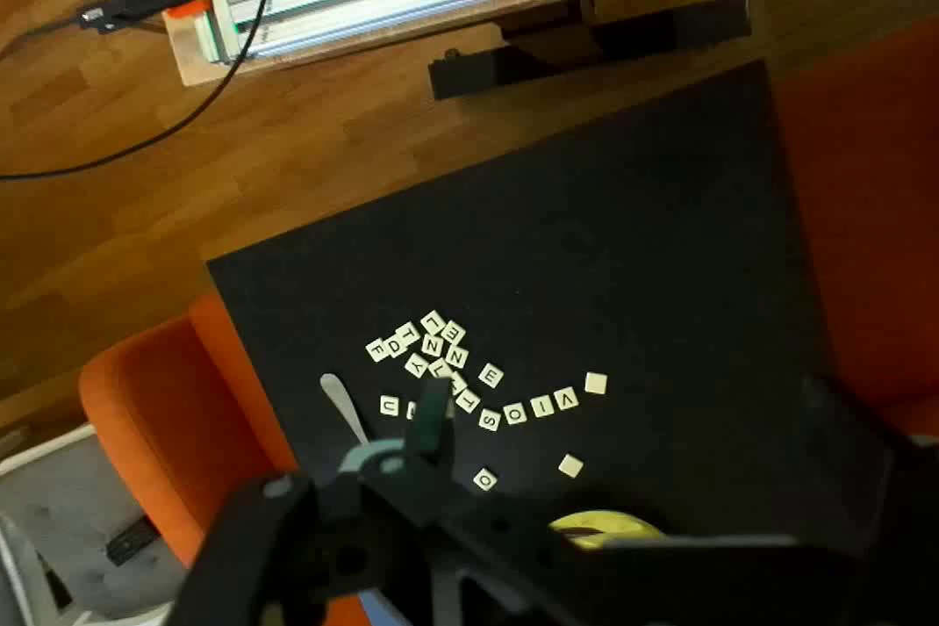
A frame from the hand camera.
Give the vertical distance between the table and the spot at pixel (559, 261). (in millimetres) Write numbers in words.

Zero millimetres

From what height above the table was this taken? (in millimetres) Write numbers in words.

Five hundred fifty-nine millimetres

